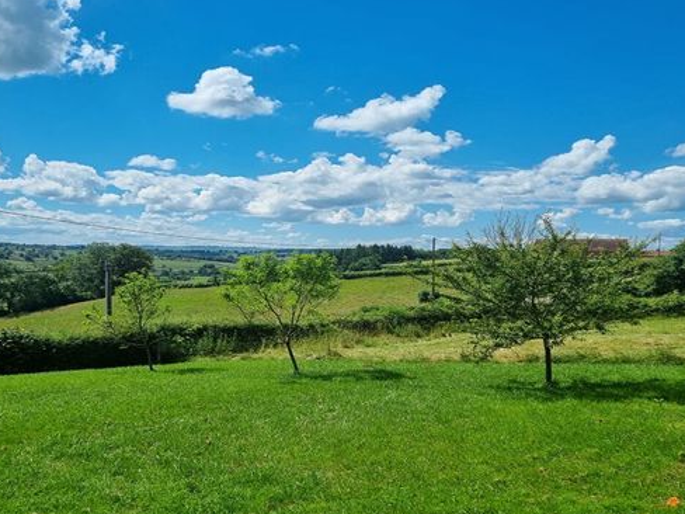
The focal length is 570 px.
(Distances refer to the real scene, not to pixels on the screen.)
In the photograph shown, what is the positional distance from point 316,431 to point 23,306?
63.1m

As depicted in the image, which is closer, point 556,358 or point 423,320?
point 556,358

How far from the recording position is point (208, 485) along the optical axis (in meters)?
8.42

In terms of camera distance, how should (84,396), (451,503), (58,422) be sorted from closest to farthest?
(451,503) < (58,422) < (84,396)

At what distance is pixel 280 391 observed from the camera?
16.8 m

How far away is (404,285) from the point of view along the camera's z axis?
63871 millimetres

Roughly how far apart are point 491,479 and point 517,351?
19.3 metres

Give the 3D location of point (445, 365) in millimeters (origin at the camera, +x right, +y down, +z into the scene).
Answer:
(4076, 4353, 22965)

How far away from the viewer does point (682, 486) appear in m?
8.09

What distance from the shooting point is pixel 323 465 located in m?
9.44

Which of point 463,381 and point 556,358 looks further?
point 556,358

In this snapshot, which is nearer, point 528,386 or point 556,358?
point 528,386

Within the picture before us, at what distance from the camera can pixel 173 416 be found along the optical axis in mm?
13253

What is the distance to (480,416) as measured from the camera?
12736mm

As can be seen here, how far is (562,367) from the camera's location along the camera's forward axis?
21421 mm

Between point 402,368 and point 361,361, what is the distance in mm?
3491

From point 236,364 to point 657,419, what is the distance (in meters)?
17.3

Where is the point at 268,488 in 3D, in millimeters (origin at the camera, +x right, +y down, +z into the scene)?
(-1094, 3408, 8276)

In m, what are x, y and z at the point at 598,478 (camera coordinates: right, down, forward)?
(3.72, 3.24, 8.53)

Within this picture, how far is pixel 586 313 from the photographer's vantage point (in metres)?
16.3

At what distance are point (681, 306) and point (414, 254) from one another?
29900 mm

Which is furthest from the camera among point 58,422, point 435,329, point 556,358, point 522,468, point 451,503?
point 435,329

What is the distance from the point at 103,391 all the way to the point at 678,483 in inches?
592
